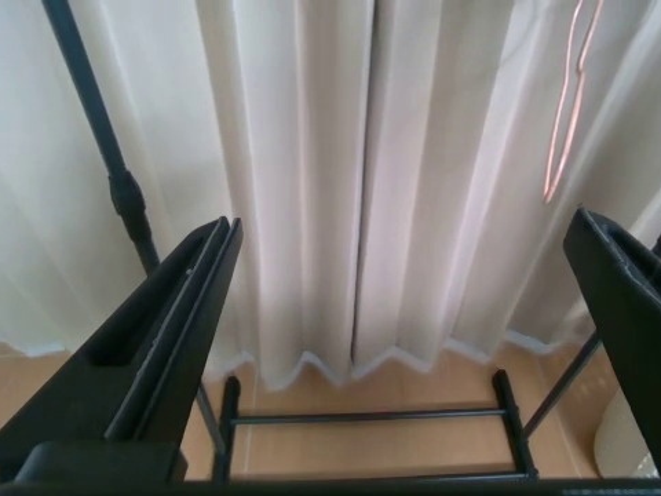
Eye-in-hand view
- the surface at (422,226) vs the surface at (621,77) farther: the surface at (422,226)
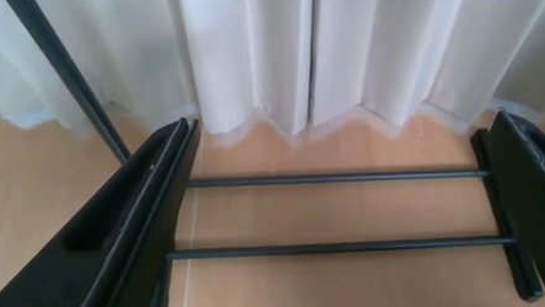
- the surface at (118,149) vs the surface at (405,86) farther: the surface at (405,86)
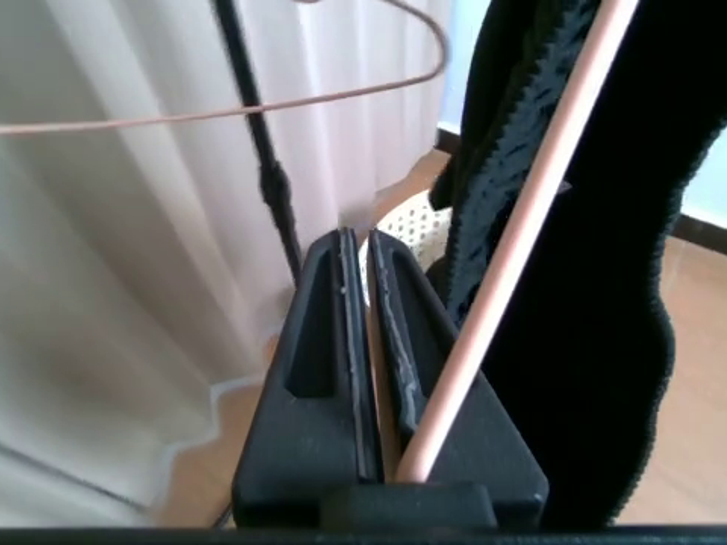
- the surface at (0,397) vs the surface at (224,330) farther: the surface at (224,330)
